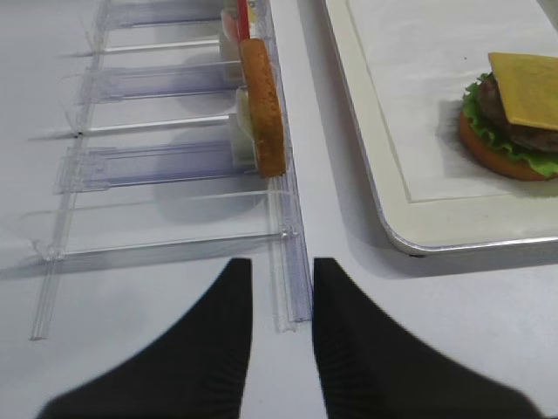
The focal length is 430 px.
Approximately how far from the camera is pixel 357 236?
1.022 ft

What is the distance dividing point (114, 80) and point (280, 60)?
6.31 inches

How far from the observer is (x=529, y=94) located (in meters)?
0.318

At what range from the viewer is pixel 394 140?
35.9cm

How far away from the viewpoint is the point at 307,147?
36.0cm

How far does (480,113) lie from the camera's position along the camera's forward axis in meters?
0.336

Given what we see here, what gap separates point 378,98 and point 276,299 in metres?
0.208

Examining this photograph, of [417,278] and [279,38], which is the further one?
[279,38]

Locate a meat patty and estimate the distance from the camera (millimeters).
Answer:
[491,100], 324 millimeters

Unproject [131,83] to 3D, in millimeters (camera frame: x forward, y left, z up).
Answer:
(408, 141, 101)

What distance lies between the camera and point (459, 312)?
0.279m

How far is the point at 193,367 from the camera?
0.066m

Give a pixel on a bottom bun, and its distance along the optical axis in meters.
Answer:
(501,162), 0.327 meters

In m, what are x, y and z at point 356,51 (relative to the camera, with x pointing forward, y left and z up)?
(0.425, -0.075, 0.137)

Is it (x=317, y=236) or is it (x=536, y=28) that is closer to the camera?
(x=317, y=236)

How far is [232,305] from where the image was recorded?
0.089m

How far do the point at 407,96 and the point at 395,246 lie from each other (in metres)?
0.153

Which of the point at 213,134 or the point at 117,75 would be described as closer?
the point at 213,134

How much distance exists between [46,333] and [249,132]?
185 millimetres
